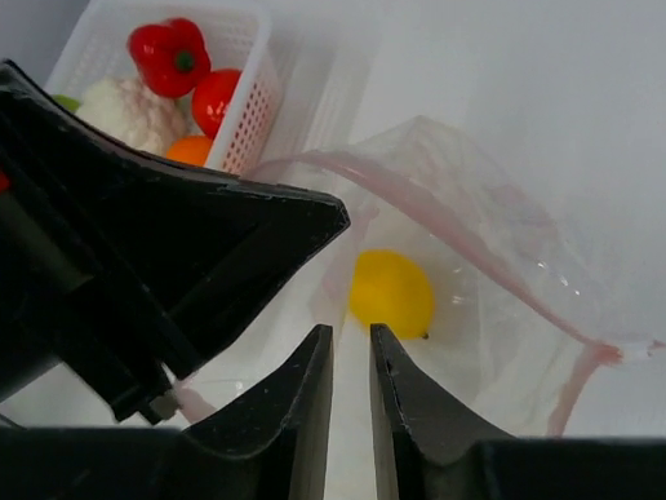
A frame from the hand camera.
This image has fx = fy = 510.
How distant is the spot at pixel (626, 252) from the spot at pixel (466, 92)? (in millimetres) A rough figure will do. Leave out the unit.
211
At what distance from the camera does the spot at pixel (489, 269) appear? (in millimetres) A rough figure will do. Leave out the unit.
428
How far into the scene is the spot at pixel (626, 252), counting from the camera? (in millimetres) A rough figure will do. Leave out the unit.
390
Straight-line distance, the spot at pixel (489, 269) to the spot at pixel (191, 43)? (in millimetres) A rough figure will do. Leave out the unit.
371
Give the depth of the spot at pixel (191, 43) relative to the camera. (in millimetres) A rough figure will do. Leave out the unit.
525
